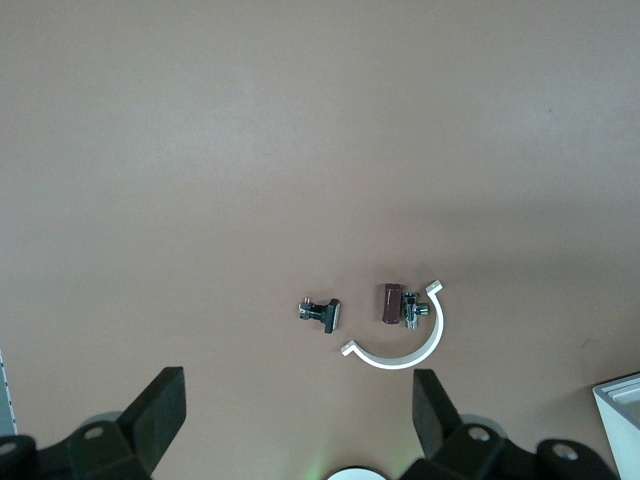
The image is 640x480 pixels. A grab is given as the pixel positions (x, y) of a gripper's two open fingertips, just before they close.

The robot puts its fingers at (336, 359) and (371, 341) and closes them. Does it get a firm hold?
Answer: Yes

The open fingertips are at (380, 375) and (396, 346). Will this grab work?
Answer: Yes

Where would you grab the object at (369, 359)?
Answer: [[417, 335], [448, 335]]

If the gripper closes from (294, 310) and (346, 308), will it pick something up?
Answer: Yes

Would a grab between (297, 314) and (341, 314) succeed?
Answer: Yes

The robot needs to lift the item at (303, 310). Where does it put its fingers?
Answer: [[325, 335], [328, 292]]

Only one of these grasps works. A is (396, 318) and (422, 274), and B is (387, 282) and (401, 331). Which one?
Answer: B

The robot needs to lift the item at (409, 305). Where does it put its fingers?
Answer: [[379, 306], [430, 317]]

